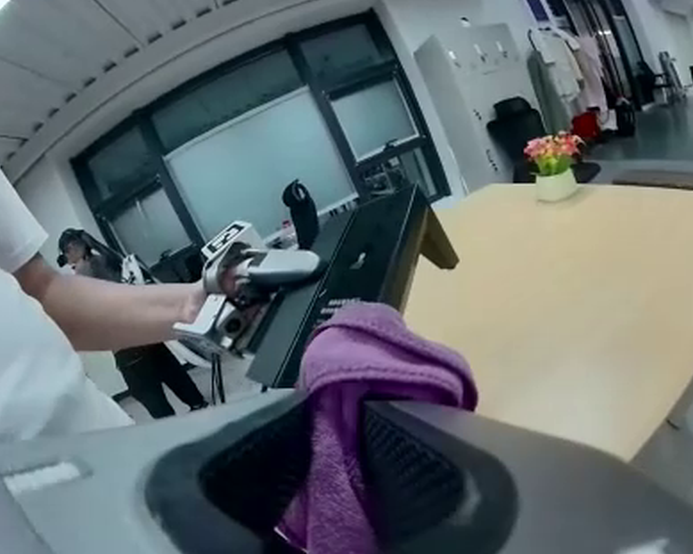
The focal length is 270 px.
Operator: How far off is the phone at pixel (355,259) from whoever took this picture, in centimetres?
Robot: 21.5 centimetres
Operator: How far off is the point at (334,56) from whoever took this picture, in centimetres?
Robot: 217.5 centimetres
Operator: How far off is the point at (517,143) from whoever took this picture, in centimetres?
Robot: 180.2 centimetres
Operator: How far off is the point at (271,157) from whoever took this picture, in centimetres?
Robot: 232.5 centimetres
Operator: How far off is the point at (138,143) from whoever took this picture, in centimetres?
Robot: 203.8 centimetres
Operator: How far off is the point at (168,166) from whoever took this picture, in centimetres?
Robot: 215.0 centimetres
